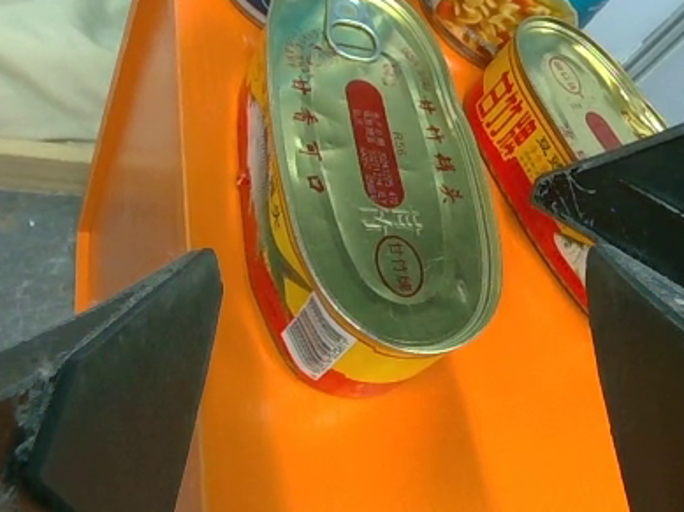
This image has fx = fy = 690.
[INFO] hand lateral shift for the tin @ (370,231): 0.3 inches left
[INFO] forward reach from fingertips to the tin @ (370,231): 1.2 inches
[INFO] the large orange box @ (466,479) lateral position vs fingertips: 0.8 inches right
